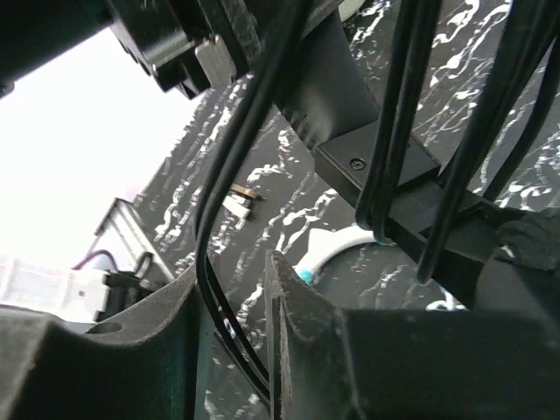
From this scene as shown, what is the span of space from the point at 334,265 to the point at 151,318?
0.38 m

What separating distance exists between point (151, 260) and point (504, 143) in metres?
0.56

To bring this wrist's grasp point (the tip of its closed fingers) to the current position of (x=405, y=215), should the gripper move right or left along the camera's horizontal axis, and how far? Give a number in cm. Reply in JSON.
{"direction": "right", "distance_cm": 5.1}

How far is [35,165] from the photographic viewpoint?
26.42 inches

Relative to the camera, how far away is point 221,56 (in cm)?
8.5

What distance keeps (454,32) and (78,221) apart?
0.74m

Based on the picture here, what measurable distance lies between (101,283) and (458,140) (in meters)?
0.45

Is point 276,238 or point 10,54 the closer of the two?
point 10,54

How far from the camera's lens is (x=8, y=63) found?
83 millimetres

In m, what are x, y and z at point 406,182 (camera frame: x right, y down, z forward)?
(0.037, -0.008, 0.112)

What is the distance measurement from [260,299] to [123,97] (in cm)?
47.7

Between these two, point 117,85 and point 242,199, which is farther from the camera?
point 117,85

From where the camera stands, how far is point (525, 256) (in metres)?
0.08

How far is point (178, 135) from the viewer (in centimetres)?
75.1

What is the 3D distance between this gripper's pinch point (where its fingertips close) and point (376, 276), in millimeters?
300

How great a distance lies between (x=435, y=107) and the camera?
0.45m

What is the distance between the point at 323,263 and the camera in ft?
1.48

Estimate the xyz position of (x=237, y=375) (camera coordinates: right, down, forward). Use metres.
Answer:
(-0.055, 0.213, 0.481)

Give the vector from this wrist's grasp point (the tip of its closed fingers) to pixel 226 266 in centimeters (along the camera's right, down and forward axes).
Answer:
(-6.4, 6.4, 40.5)

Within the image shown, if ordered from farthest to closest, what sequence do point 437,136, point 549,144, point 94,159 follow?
point 94,159 > point 437,136 > point 549,144

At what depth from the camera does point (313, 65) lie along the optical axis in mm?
121

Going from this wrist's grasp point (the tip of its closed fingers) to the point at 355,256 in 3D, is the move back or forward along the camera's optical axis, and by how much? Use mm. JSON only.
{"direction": "forward", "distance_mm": 292}

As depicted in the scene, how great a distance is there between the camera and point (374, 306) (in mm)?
408

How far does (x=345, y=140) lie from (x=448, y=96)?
37.8 cm

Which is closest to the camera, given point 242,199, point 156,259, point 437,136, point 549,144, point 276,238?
point 549,144

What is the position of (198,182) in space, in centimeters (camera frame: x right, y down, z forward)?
(-14.4, -4.8, 66.1)

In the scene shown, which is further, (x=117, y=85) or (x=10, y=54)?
(x=117, y=85)
